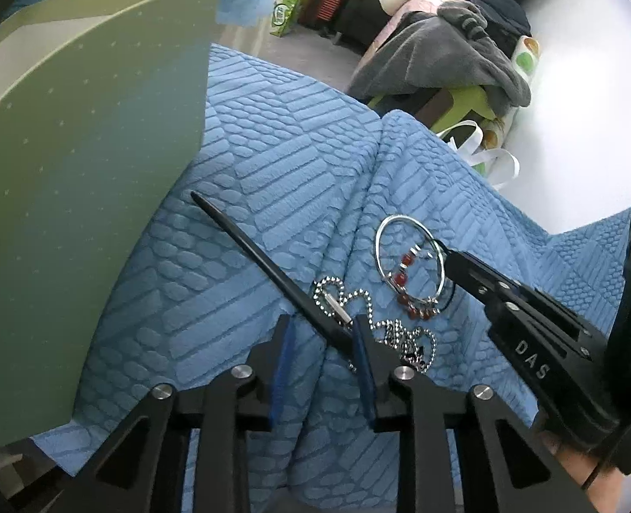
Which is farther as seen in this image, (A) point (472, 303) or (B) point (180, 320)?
(A) point (472, 303)

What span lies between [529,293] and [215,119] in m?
0.248

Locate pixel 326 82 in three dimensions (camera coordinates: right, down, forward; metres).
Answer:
(0.043, -0.727, 0.938)

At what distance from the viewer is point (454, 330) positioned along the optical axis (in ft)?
0.578

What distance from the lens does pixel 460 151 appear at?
37.5 cm

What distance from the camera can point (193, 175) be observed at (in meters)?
0.142

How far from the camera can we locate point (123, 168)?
0.074 metres

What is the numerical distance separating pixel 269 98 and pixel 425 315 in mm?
206

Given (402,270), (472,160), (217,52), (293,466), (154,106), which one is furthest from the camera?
(472,160)

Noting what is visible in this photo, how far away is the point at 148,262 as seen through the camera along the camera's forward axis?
0.117 m

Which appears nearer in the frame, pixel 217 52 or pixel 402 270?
pixel 402 270

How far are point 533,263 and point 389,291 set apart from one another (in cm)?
30.2

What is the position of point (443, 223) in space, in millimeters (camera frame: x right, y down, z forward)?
(112, -29, 212)

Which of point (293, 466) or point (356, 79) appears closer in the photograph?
point (293, 466)

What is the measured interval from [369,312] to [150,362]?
121mm

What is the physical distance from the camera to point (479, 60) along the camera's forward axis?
367 millimetres

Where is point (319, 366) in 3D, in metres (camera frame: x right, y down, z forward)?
(0.002, 0.058, 0.130)

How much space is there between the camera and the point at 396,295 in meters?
0.162

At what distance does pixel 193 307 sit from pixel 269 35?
140.4 cm

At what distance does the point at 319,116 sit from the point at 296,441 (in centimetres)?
23.0

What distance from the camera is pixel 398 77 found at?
553 millimetres

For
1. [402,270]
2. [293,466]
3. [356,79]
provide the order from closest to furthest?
[293,466] → [402,270] → [356,79]

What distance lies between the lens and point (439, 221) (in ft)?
0.685
